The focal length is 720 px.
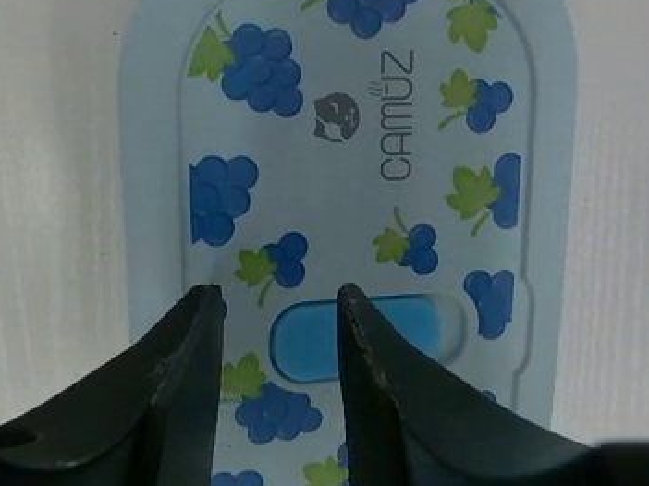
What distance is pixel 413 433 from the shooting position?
0.252 feet

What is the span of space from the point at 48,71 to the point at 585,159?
157mm

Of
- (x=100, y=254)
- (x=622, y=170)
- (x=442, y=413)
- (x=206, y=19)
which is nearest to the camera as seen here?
(x=442, y=413)

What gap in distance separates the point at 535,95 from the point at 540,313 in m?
0.051

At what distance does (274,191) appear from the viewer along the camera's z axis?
0.148 m

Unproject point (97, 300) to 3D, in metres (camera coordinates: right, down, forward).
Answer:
(-0.063, 0.016, 0.197)

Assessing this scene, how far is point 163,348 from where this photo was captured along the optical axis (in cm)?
10.7

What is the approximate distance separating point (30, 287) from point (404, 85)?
114 millimetres

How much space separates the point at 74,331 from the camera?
19.8 cm

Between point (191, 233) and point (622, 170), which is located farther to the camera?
point (622, 170)

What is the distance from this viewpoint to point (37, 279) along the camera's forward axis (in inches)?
7.53

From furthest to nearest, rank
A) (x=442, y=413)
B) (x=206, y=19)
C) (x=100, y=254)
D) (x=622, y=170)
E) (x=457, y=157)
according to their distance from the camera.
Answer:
(x=622, y=170)
(x=100, y=254)
(x=457, y=157)
(x=206, y=19)
(x=442, y=413)

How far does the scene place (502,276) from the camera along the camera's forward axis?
168mm

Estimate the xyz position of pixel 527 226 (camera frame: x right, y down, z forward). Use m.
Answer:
(0.046, -0.004, 0.167)

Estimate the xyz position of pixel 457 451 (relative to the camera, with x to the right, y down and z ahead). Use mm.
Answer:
(13, 20, 71)

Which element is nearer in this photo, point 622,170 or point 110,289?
point 110,289

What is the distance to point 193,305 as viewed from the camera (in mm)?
130

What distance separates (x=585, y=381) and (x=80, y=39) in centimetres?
18.8

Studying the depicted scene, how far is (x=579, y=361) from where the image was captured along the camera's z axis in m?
0.242

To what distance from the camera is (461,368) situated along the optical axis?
0.171 metres

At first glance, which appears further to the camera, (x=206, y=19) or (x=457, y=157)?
(x=457, y=157)

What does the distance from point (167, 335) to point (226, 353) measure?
41 millimetres

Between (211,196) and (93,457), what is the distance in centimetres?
8.6
